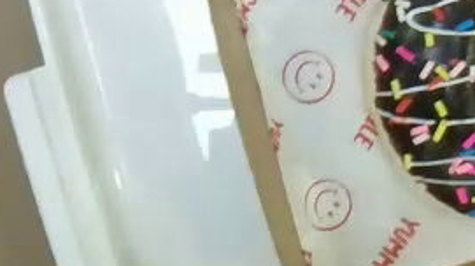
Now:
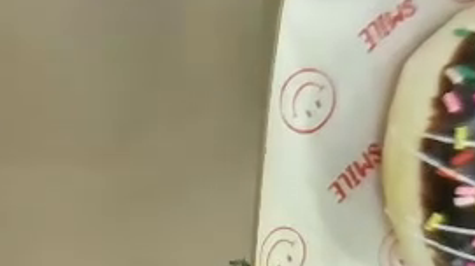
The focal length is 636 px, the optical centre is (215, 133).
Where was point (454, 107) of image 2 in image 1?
moved
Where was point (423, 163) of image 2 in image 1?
moved
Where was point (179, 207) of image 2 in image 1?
out of view
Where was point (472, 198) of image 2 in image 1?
moved
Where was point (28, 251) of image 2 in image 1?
out of view
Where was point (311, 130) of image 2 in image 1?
moved
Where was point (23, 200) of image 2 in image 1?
out of view
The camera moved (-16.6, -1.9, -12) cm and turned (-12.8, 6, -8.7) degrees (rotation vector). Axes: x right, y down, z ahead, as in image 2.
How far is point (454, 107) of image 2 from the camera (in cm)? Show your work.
Match in image 1: it moved, so can't triangulate
Estimated depth ≈ 15.0 cm
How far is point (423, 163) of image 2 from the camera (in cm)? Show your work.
Match in image 1: it moved, so can't triangulate
Estimated depth ≈ 15.3 cm
